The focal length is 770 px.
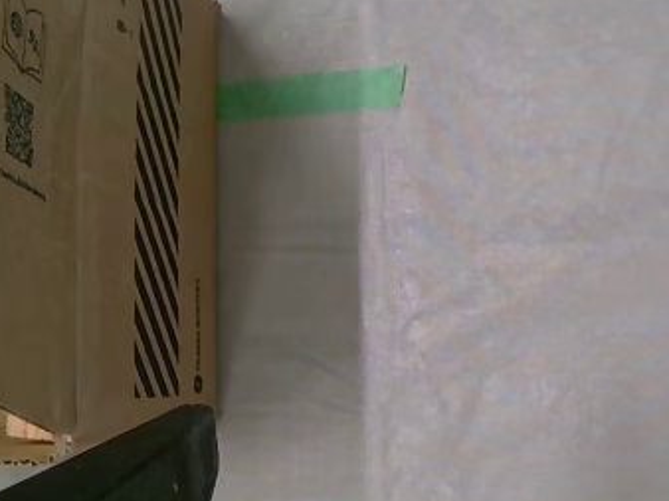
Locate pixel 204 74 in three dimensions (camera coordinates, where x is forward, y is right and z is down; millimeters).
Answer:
(357, -56, -78)

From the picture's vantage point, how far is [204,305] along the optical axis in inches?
13.36

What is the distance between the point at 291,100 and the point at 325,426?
0.148 metres

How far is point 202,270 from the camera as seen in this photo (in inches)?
13.36

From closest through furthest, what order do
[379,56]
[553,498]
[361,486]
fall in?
[553,498], [361,486], [379,56]

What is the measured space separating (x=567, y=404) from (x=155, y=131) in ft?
0.644

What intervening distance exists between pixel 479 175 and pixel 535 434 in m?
0.114

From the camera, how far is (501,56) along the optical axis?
0.339 meters

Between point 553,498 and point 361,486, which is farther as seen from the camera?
point 361,486

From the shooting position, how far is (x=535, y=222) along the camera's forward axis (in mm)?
323

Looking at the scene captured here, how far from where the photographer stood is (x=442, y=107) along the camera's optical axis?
0.342 meters

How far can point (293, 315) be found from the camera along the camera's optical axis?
1.133ft

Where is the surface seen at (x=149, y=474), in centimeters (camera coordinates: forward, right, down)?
(8.8, -2.0, 2.5)

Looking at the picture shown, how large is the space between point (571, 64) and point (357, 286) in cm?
13.4

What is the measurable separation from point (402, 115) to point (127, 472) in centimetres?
28.0

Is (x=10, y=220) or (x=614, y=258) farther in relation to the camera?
(x=614, y=258)

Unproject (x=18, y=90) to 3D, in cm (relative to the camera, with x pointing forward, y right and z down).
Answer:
(21.4, -8.1, -4.1)

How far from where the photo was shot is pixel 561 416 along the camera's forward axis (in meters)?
0.307

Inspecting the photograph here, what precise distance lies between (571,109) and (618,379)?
0.384ft

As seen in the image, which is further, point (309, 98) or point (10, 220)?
point (309, 98)

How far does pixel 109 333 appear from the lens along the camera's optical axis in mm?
265

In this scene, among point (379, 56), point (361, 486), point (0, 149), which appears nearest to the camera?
point (0, 149)

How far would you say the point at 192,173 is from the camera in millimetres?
338
